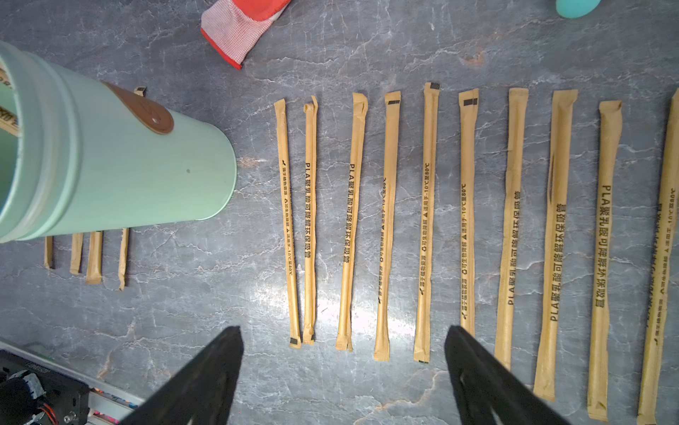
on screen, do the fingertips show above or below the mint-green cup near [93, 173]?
below
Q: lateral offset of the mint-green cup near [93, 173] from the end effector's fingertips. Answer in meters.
left: 0.148
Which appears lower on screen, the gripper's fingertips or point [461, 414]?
point [461, 414]
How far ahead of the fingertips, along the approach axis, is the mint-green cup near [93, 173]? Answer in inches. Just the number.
2.8
